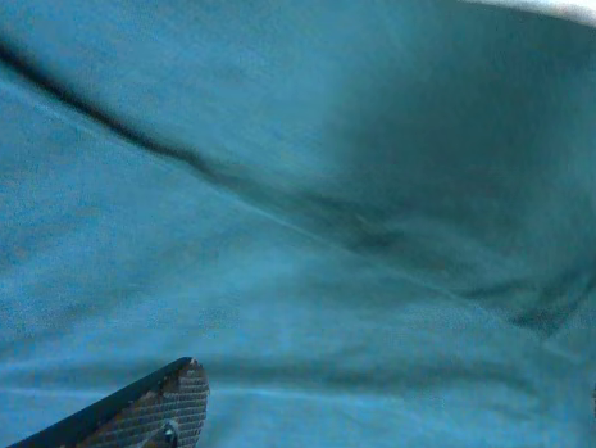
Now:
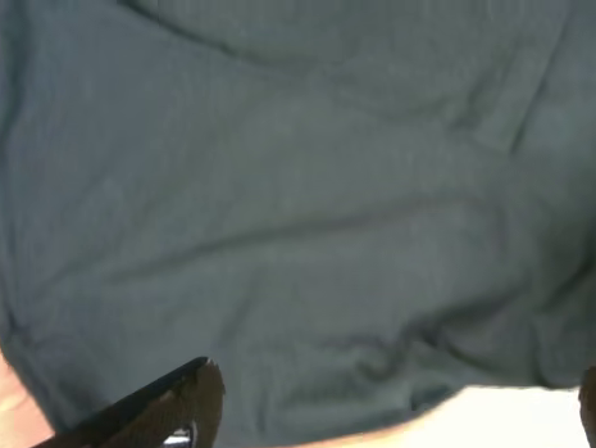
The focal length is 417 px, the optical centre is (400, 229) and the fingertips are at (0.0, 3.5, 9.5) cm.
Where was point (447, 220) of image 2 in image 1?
[485, 394]
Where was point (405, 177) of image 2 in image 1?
[444, 351]
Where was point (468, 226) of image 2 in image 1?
[508, 405]
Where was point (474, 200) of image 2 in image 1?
[520, 382]
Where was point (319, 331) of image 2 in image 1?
out of view
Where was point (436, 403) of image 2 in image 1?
out of view
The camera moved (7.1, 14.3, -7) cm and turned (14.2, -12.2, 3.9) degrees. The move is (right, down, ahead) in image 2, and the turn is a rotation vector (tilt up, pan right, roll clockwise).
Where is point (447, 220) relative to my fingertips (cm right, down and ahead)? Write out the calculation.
In image 1: (485, 394)
Lens distortion: small
With the camera's turn undone = (485, 394) rotated by (-14.2, 12.2, -3.9) degrees = (623, 539)
Disparity in y = 539 - 220 = 319 px
Pixels from centre = 539 - 229 = 310 px
Depth = (focal length * move down - pixels from centre * move ahead) / disparity = (417 * 14.3 - 310 * (-7)) / 319 = (5963.1 - (-2170)) / 319 = 8133.1 / 319 = 25.5 cm
Right of the camera = (x - centre x) * depth / focal length = (447 - 400) * 25.5 / 417 = 2.9 cm
Down from the camera = (y - centre y) * depth / focal length = (220 - 229) * 25.5 / 417 = -0.6 cm
Offset = (right, down, depth) - fingertips = (2.9, -0.6, 25.5) - (0.0, 3.5, 9.5) = (2.9, -4.1, 16.0) cm
Is that point where the fingertips would close? no
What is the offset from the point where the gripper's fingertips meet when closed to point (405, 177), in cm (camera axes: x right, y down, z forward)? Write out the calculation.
In image 1: (444, 351)
Lens distortion: small
With the camera's turn undone = (444, 351) rotated by (-14.2, 12.2, -3.9) degrees = (562, 478)
Disparity in y = 478 - 177 = 301 px
Pixels from centre = 478 - 229 = 249 px
Depth = (focal length * move down - pixels from centre * move ahead) / disparity = (417 * 14.3 - 249 * (-7)) / 301 = (5963.1 - (-1743)) / 301 = 7706.1 / 301 = 25.6 cm
Right of the camera = (x - centre x) * depth / focal length = (405 - 400) * 25.6 / 417 = 0.3 cm
Down from the camera = (y - centre y) * depth / focal length = (177 - 229) * 25.6 / 417 = -3.2 cm
Offset = (right, down, depth) - fingertips = (0.3, -3.2, 25.6) - (0.0, 3.5, 9.5) = (0.3, -6.7, 16.1) cm
Is that point where the fingertips would close? no
